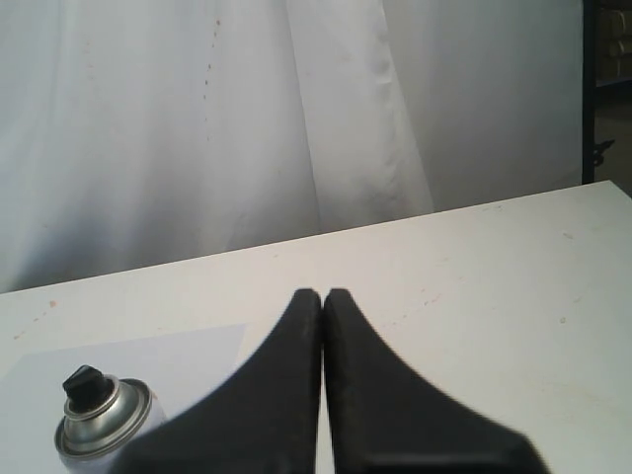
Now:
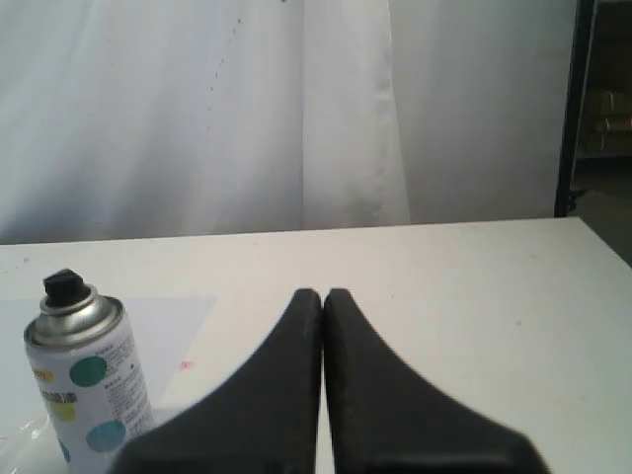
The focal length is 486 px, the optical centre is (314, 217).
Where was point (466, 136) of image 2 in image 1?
[478, 109]
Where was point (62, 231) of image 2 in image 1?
[82, 262]
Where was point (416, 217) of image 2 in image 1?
[438, 203]
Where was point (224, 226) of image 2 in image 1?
[241, 236]
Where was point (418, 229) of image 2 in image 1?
[439, 217]
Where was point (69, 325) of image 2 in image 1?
[98, 427]
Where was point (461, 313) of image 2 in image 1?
[498, 314]
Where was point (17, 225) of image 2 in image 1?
[37, 262]
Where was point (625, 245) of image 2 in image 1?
out of view
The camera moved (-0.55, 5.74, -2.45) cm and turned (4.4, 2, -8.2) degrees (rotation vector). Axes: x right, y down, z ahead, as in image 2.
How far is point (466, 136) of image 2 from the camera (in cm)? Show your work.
Match in image 1: (478, 109)
Lens distortion: small
Without the rotation = (478, 109) rotated by (-4.4, -2, 8.2) degrees = (468, 171)
Disparity in y = 171 - 136 = 35 px
Pixels from centre = 171 - 217 = -46 px
Depth = (focal length * move down - pixels from centre * move ahead) / disparity = (486 * 5.74 - (-46) * (-2.45)) / 35 = (2789.64 - 112.7) / 35 = 2676.94 / 35 = 76.5 cm
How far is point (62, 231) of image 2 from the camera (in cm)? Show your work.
Match in image 1: (82, 262)
Lens distortion: small
Without the rotation = (82, 262) rotated by (-4.4, -2, 8.2) degrees = (52, 265)
Disparity in y = 265 - 231 = 34 px
Pixels from centre = 265 - 217 = 48 px
Depth = (focal length * move down - pixels from centre * move ahead) / disparity = (486 * 5.74 - 48 * (-2.45)) / 34 = (2789.64 - (-117.6)) / 34 = 2907.24 / 34 = 85.5 cm
